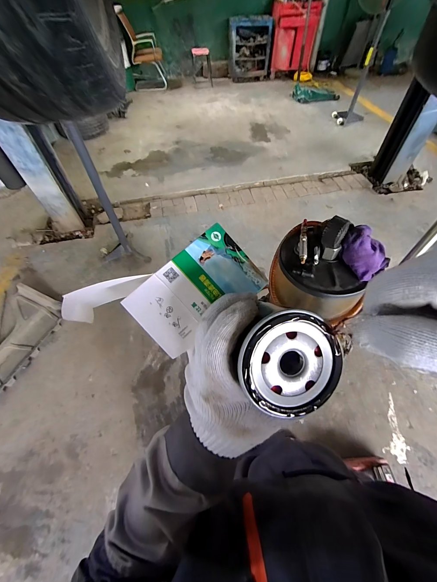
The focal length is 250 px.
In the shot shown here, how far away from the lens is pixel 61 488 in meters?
1.282

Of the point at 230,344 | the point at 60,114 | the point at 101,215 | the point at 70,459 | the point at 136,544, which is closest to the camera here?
the point at 230,344

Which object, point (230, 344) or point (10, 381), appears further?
point (10, 381)

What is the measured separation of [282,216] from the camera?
244.0 cm

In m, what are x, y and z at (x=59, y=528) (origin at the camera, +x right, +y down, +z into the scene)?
(-0.794, 1.185, 1.210)

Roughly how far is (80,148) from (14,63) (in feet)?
4.377

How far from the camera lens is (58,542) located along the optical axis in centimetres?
119.1

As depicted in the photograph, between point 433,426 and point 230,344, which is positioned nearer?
point 230,344

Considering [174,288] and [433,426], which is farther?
[433,426]

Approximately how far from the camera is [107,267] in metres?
2.150

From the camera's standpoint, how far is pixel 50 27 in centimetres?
28.2

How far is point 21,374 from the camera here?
5.299 ft

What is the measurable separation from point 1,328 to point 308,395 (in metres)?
2.307

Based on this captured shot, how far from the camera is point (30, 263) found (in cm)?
206.8

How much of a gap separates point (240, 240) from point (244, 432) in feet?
6.918

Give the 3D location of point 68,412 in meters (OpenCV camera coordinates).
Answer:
(-0.903, 0.727, 1.465)

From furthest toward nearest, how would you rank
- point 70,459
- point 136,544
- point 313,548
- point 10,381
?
point 10,381 → point 70,459 → point 136,544 → point 313,548

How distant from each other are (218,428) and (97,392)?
162.6 cm

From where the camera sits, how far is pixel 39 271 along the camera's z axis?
2.131 metres

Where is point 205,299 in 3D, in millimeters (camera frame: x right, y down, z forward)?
(-12, 7, 230)

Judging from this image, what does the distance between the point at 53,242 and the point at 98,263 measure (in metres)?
0.648

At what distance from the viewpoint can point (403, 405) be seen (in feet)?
4.691

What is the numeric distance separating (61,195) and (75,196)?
18.8cm
